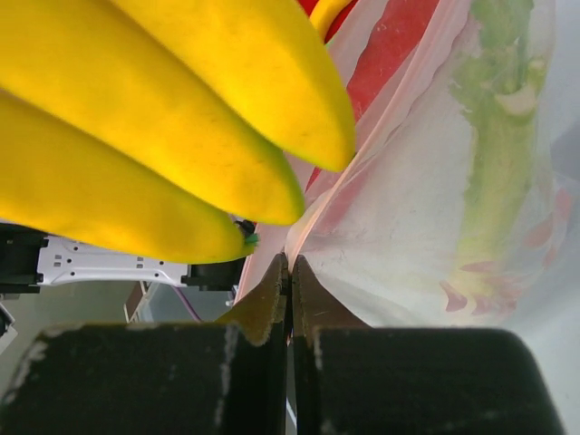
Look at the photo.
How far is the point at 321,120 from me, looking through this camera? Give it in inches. 3.7 in
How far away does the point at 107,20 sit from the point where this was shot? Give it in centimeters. 7.4 cm
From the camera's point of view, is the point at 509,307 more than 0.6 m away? no
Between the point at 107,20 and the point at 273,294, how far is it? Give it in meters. 0.076 m
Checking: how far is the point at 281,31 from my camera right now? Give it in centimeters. 8.1 cm
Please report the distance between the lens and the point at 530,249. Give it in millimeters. 242 mm
